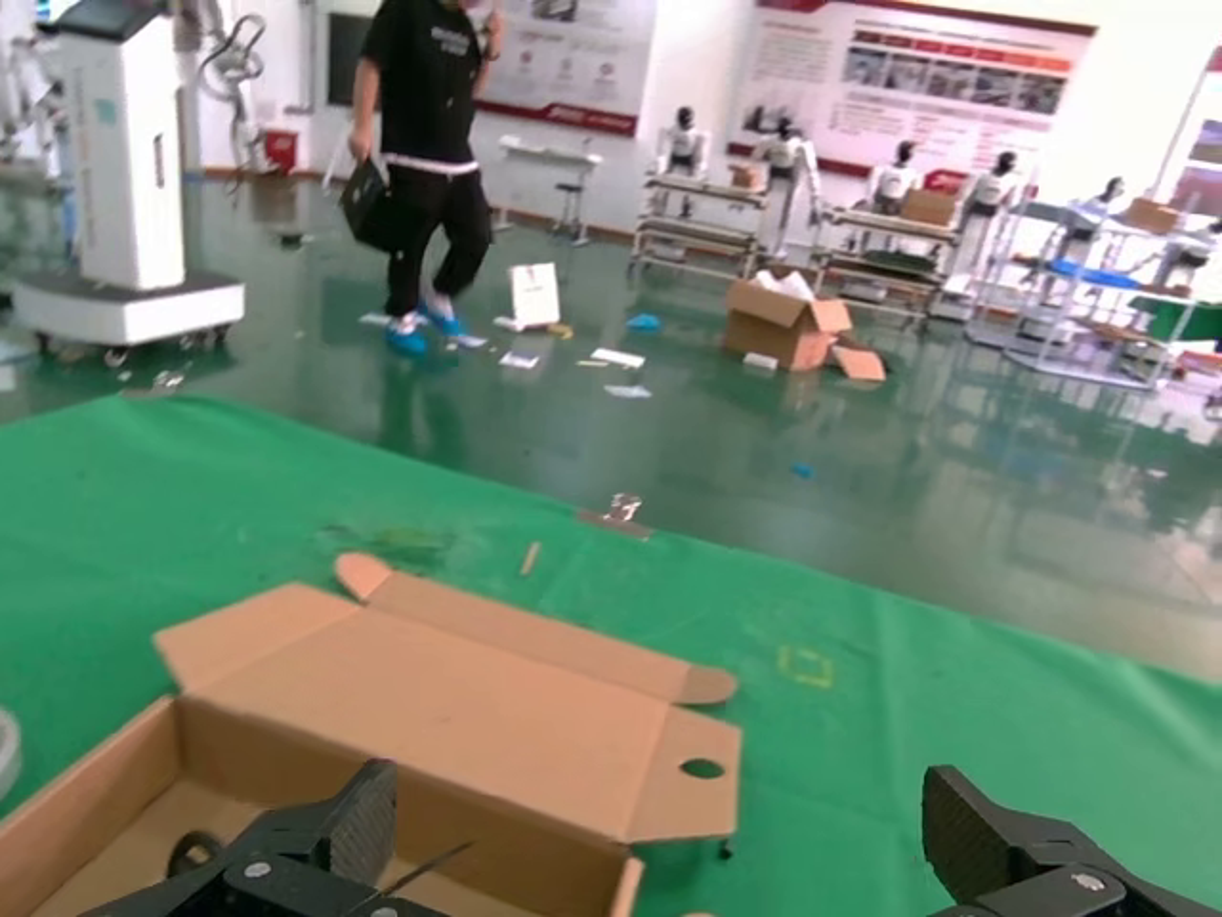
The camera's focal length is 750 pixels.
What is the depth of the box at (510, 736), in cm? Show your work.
Actual size: about 32.9 cm
Endpoints: (113, 736), (739, 736)
Size in the image = 739 - 113 = 626 px
Distance = focal length * actual size / size in the image = 750 * 32.9 / 626 = 39.4 cm
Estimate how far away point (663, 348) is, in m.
4.360
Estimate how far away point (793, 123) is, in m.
6.361
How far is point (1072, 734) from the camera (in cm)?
54.3
